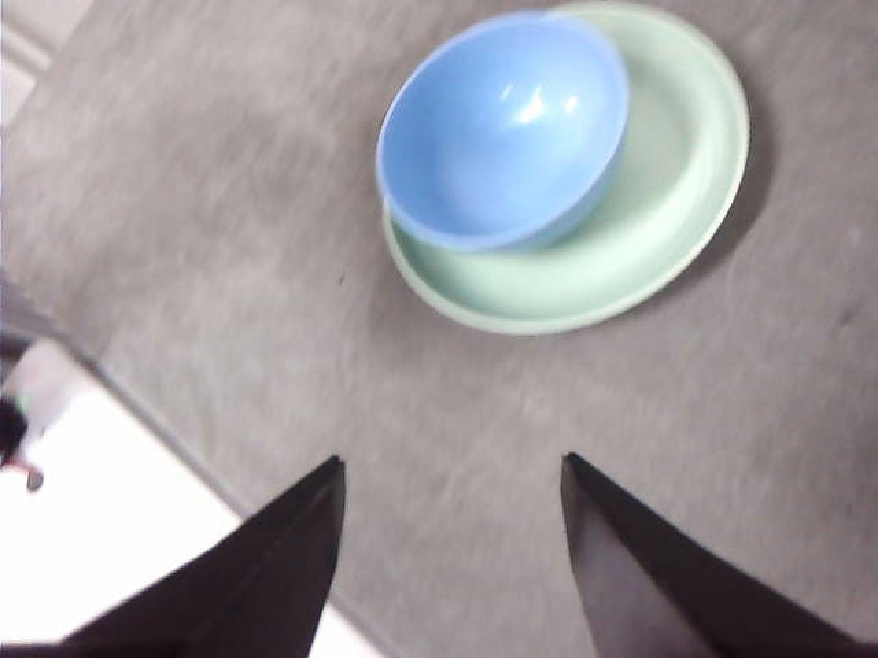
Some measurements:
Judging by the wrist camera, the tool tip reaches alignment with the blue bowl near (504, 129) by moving up.
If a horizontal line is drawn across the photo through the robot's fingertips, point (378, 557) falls below it.
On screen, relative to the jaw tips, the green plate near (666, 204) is higher.
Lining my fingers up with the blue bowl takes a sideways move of 3.3cm right.
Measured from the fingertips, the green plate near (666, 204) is 24.7cm away.
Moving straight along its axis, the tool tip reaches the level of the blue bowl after 29.1cm.
